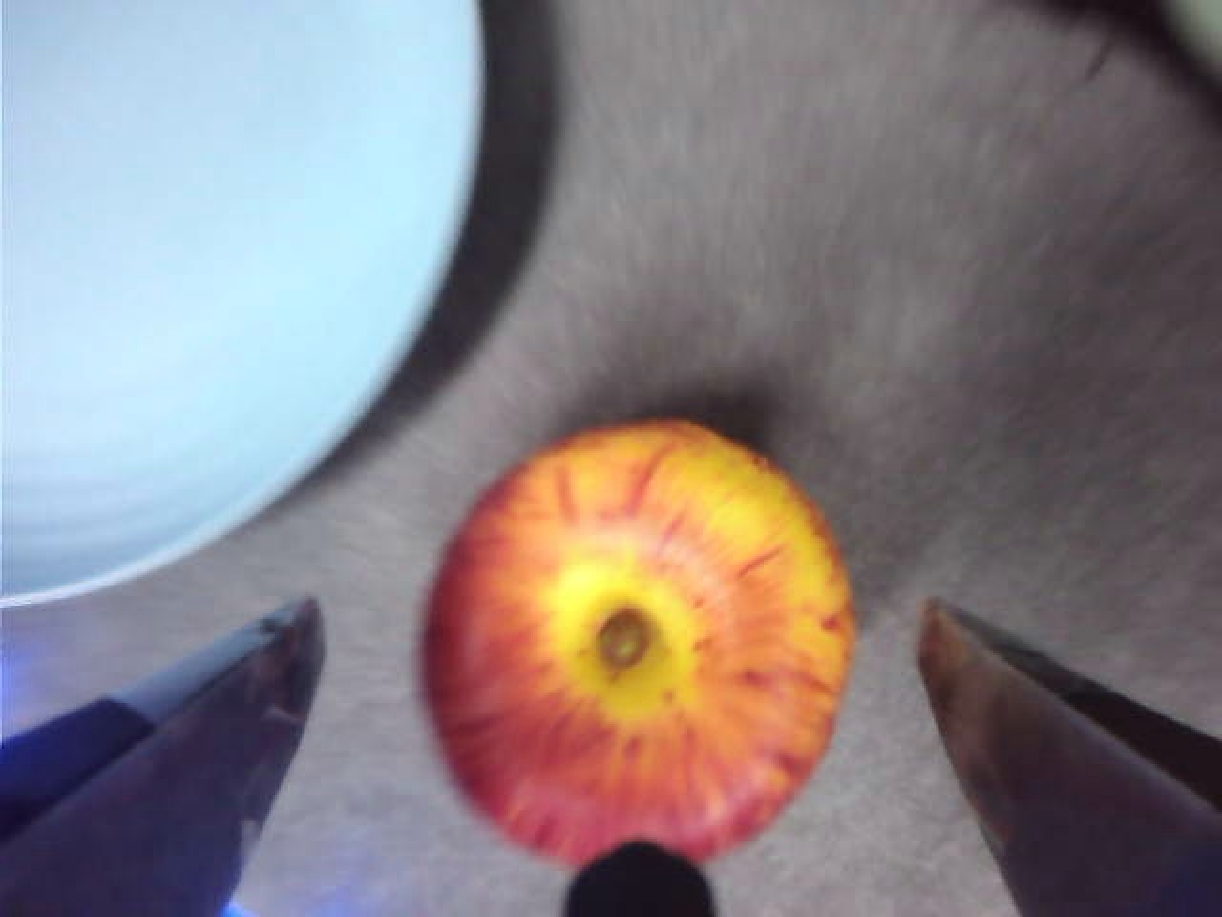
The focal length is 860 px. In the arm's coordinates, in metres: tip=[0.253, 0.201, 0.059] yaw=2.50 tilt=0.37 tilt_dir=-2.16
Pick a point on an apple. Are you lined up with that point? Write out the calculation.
Apple: at (638, 635)
Spot straight below the gripper: (625, 622)
Error right in the image ≈ 0.002 m
Error up in the image ≈ 0.000 m
Image right, in the arm's axes = (cos(yaw), sin(yaw)) = (cos(2.50), sin(2.50)) = (-0.801, 0.598)
Image up, in the arm's axes = (-sin(yaw), cos(yaw)) = (-0.598, -0.801)
Move = error right × image right + error up × image up = 0.002 × (-0.801, 0.598) + 0.000 × (-0.598, -0.801) = (-0.002, 0.001) m
Target = tip + move = (0.253, 0.201) + (-0.002, 0.001) = (0.251, 0.202) m
Distance to move = √((-0.002)² + 0.001²) = 0.002 m
Lined up (within 0.02 m)? 0.002 < 0.02, so yes
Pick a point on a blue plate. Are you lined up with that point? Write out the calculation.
Blue plate: at (239, 176)
Spot straight below the gripper: (625, 622)
Error right in the image ≈ -0.083 m
Error up in the image ≈ 0.084 m
Image right, in the arm's axes = (cos(yaw), sin(yaw)) = (cos(2.50), sin(2.50)) = (-0.801, 0.598)
Image up, in the arm's axes = (-sin(yaw), cos(yaw)) = (-0.598, -0.801)
Move = error right × image right + error up × image up = -0.083 × (-0.801, 0.598) + 0.084 × (-0.598, -0.801) = (0.016, -0.117) m
Target = tip + move = (0.253, 0.201) + (0.016, -0.117) = (0.269, 0.084) m
Distance to move = √(0.016² + (-0.117)²) = 0.118 m
Lined up (within 0.02 m)? 0.118 ≥ 0.02, so no
